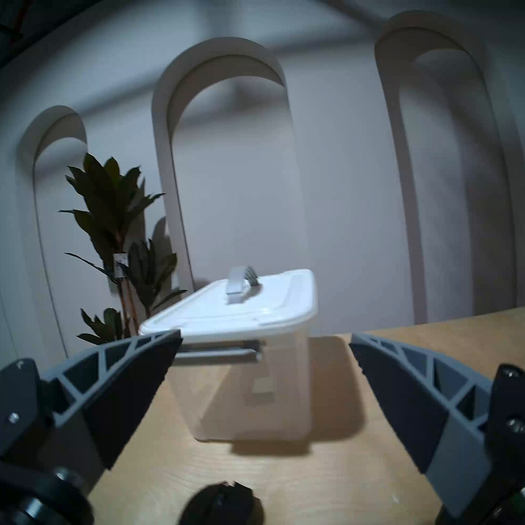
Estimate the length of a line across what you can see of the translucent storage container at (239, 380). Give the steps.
Actual size ≈ 21.2 cm
Edges: (228, 279), (228, 440)
Apparent size = 440 - 279 = 161 px
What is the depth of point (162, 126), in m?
1.530
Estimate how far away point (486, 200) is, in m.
1.367
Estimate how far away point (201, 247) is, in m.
1.665
